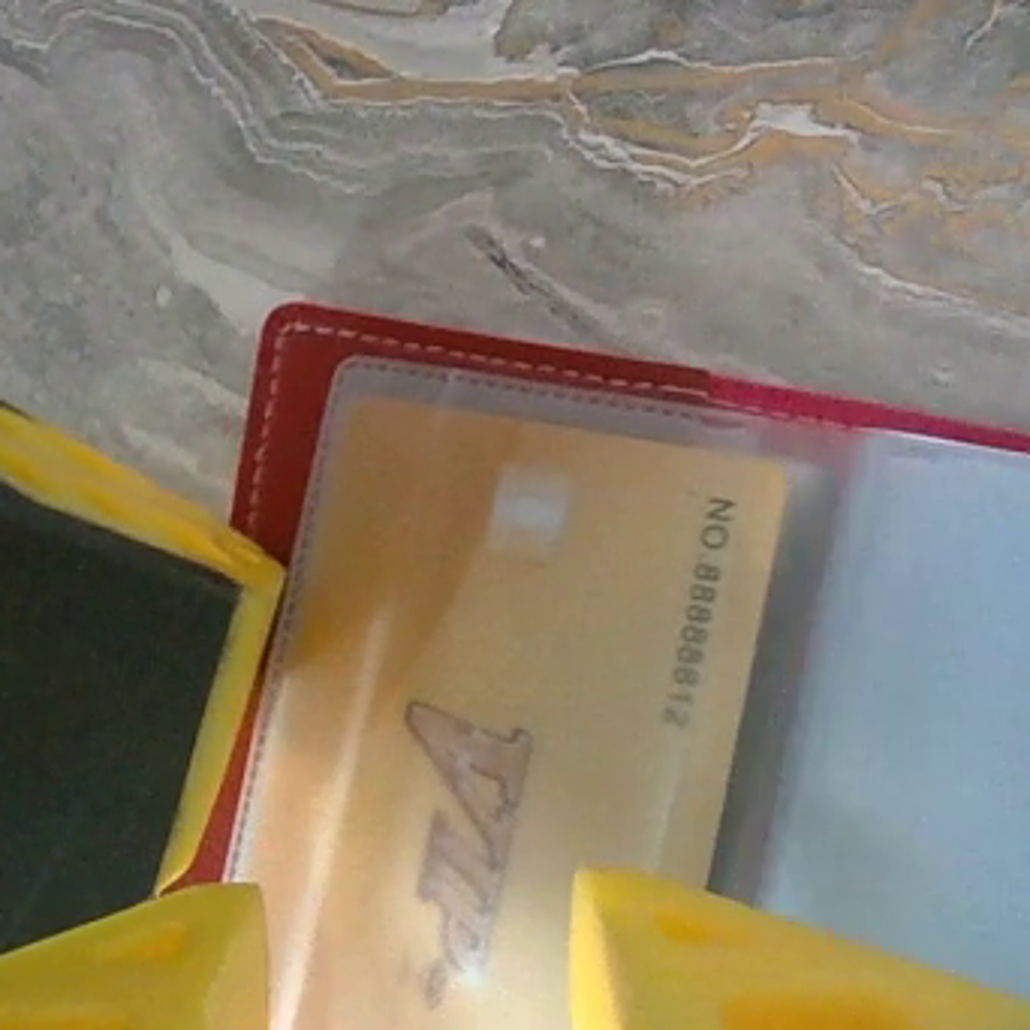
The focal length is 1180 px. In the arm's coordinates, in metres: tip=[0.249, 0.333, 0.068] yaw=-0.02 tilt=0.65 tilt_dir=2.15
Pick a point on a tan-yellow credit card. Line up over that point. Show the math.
Tan-yellow credit card: pixel (516, 652)
Spot straight below the gripper: (567, 828)
Offset right in the picture ≈ -0.006 m
Offset up in the picture ≈ 0.020 m
Picture right, in the arm's axes = (cos(yaw), sin(yaw)) = (cos(-0.02), sin(-0.02)) = (1.000, -0.020)
Picture up, in the arm's axes = (-sin(yaw), cos(yaw)) = (0.020, 1.000)
Move = offset right × picture right + offset up × picture up = -0.006 × (1.000, -0.020) + 0.020 × (0.020, 1.000) = (-0.006, 0.020) m
Goal = tip + move = (0.249, 0.333) + (-0.006, 0.020) = (0.243, 0.353) m
Length of the move = √((-0.006)² + 0.020²) = 0.021 m
Lined up before moving (within 0.02 m)? 0.021 ≥ 0.02, so no
